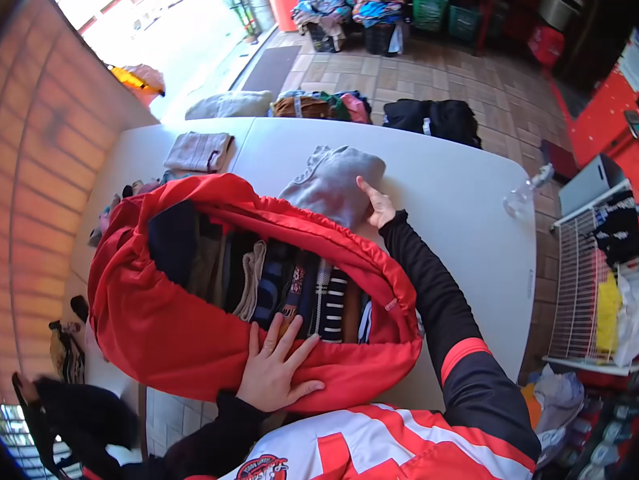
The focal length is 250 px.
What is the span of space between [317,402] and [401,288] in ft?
0.648

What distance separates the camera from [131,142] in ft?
3.515

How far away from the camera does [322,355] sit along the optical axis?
31.0cm

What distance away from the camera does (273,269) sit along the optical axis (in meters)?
0.361

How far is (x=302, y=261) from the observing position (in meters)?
0.363

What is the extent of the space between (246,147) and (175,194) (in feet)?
1.516

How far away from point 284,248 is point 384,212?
207 millimetres

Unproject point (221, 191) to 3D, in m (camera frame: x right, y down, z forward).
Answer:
(-0.148, -0.072, 0.345)

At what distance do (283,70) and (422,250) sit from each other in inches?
85.13

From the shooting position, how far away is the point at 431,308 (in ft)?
1.112

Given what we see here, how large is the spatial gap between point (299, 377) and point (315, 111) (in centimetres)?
88.5

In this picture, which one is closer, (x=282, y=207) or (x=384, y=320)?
(x=384, y=320)

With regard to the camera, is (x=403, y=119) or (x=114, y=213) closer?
(x=114, y=213)

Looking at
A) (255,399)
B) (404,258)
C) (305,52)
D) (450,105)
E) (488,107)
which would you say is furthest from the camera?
(305,52)

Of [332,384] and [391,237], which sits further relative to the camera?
[391,237]

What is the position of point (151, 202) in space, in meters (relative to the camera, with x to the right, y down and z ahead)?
(-0.237, -0.052, 0.285)

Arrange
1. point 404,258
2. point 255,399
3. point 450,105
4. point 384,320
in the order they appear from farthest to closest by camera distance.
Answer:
point 450,105 > point 404,258 > point 384,320 > point 255,399

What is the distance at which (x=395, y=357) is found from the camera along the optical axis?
0.283 metres

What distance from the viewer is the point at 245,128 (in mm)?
727

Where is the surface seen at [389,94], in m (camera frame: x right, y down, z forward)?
(0.529, -1.098, 1.566)

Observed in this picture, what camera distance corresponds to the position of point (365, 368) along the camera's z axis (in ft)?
0.929

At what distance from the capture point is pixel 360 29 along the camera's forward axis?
150.4cm

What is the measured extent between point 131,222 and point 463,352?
0.489m
